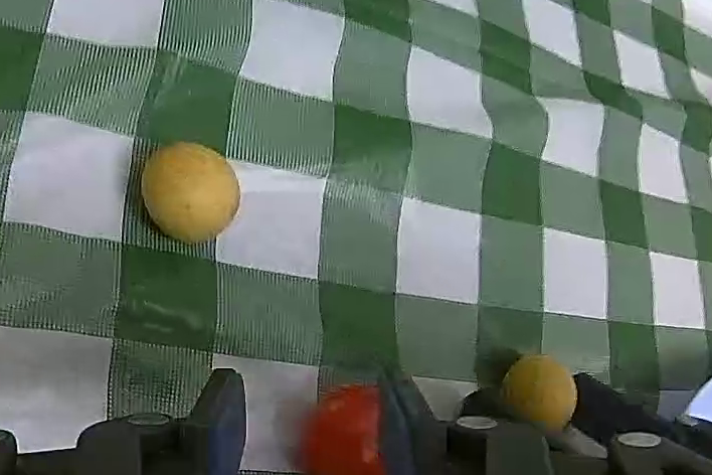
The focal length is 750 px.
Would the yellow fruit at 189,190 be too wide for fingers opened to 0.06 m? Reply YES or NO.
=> NO.
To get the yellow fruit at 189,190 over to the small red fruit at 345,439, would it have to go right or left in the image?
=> right
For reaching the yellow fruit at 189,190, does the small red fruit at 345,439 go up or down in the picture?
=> up
